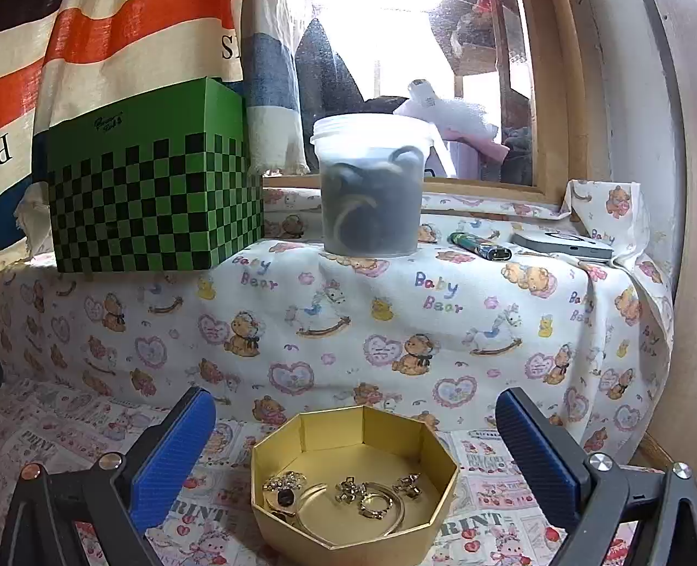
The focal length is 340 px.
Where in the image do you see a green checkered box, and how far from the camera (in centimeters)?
[149,197], 19.9 centimeters

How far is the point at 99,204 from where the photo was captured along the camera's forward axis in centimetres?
20.1

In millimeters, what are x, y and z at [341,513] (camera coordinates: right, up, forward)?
(-5, -145, 175)

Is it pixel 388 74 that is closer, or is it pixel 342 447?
pixel 342 447

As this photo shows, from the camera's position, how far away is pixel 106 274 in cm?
24.0

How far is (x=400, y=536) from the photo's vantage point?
4.87 inches

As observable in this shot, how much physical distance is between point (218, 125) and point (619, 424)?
46.6 cm

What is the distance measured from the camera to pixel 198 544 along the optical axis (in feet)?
0.456

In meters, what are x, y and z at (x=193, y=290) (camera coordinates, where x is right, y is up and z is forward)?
(-0.120, -0.005, 0.239)

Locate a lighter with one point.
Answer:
[480,246]

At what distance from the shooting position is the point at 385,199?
23.5 centimetres

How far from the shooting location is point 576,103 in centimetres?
30.3

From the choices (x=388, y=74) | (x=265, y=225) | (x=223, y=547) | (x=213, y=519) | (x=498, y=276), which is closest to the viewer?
(x=223, y=547)

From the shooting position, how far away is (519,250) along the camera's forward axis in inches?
9.91

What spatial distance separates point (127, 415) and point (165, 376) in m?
0.060

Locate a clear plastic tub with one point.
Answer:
(371, 186)

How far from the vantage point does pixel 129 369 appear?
264 mm

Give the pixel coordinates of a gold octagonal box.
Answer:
(357,542)

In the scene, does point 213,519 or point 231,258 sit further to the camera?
point 231,258

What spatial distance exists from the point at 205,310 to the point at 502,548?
0.866ft
